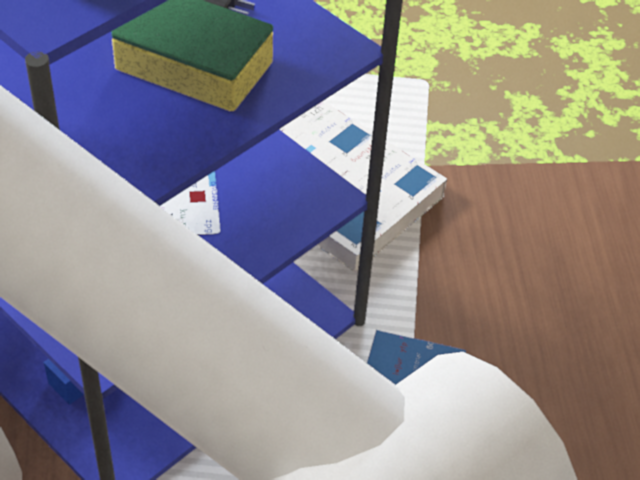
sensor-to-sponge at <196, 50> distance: 95 centimeters
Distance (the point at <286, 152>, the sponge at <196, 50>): 25 centimeters
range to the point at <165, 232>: 55 centimeters
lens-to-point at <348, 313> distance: 129 centimeters
